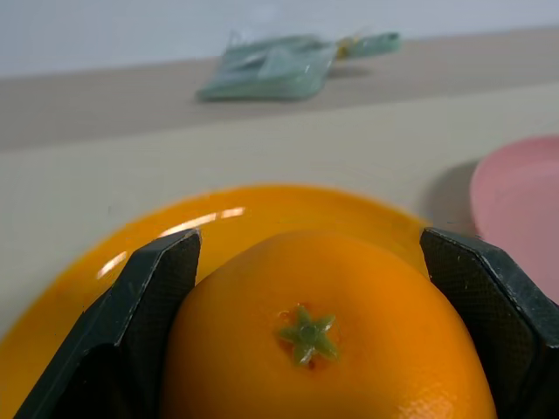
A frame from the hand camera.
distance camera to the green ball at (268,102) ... Not in this picture
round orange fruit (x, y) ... (324,332)
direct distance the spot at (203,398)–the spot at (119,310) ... 22 mm
